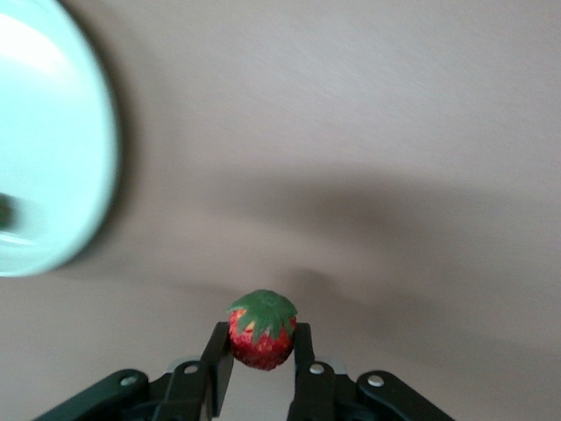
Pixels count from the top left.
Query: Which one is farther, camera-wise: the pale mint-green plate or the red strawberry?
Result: The pale mint-green plate.
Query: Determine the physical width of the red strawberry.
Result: 29 mm.
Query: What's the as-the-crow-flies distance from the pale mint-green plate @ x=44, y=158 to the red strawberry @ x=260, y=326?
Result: 194 mm.
